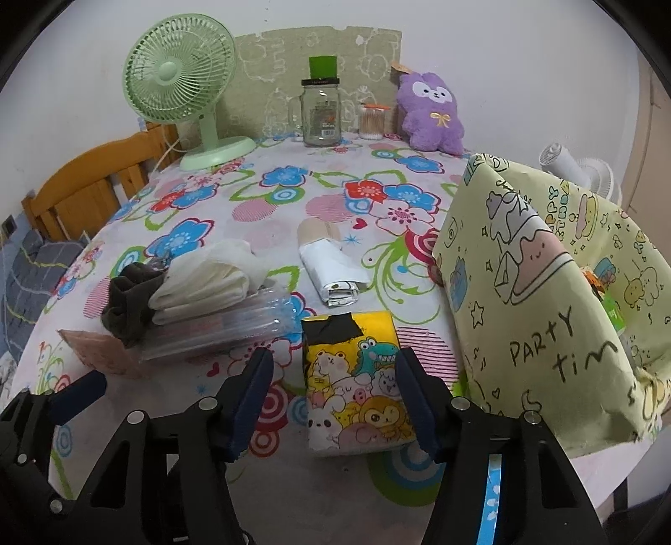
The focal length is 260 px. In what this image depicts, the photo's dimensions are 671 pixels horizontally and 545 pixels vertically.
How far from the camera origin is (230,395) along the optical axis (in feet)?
0.27

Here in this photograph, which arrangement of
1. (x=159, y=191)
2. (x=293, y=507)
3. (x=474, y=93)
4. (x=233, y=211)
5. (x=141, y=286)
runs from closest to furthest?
1. (x=293, y=507)
2. (x=141, y=286)
3. (x=233, y=211)
4. (x=159, y=191)
5. (x=474, y=93)

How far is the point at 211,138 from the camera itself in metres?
0.43

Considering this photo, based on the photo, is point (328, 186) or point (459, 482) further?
point (328, 186)

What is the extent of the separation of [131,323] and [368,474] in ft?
0.51

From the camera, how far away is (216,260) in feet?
0.48

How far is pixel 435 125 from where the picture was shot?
404mm

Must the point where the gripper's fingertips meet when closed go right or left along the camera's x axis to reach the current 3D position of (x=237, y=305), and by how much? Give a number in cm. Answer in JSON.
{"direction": "left", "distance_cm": 6.0}

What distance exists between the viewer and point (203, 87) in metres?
0.28

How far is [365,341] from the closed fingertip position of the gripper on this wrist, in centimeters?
1.8

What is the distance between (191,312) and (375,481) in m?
0.14

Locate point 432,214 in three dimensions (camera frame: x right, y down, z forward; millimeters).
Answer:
(108, -79, 259)

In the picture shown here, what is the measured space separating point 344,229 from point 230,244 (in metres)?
0.11

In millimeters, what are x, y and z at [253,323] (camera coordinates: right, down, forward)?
(-47, 22, 148)

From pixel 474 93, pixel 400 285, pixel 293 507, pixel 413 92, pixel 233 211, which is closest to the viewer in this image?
pixel 293 507

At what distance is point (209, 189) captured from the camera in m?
0.33

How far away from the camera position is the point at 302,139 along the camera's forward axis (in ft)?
1.63

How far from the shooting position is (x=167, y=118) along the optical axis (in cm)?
30.9

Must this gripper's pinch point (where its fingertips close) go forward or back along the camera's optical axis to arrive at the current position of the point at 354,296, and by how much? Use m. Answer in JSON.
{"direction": "forward", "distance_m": 0.045}

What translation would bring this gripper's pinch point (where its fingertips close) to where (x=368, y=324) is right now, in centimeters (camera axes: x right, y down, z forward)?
(1.7, -1.7, 0.7)

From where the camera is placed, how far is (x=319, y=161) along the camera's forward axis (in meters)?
0.38

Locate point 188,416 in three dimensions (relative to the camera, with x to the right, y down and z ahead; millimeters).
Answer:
(-48, 42, 67)

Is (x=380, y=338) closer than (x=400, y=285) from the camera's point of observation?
Yes

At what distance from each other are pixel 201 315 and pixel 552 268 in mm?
175

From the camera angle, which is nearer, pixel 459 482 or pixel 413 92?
pixel 459 482

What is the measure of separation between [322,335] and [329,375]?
23 millimetres

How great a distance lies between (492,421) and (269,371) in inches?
3.70
